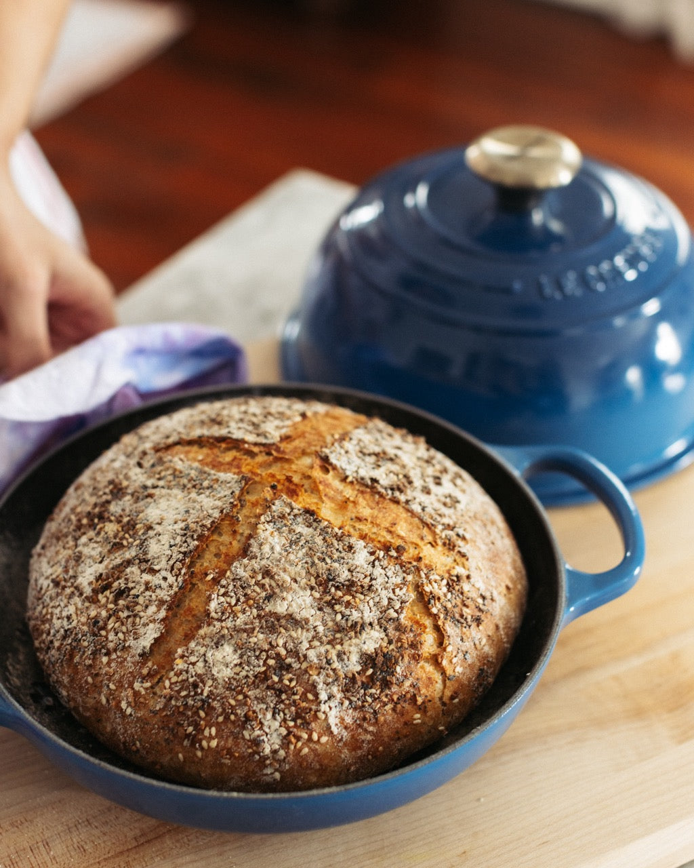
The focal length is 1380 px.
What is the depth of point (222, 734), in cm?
56.0
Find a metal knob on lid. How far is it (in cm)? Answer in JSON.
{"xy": [524, 158], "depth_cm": 71.9}
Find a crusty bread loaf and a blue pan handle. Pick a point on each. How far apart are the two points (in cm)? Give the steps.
Crusty bread loaf: pixel (274, 595), depth ≈ 57.6 cm
Blue pan handle: pixel (619, 508), depth ≈ 65.1 cm
Difference in the image plane ≈ 16.1 cm
Depth difference = 65.1 - 57.6 = 7.5 cm
Straight-line distance = √(difference in the image plane² + depth difference²) = √(16.1² + 7.5²) = 17.8 cm
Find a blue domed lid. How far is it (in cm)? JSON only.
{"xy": [514, 233], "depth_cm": 73.3}
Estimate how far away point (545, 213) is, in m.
0.741
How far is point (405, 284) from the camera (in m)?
0.731
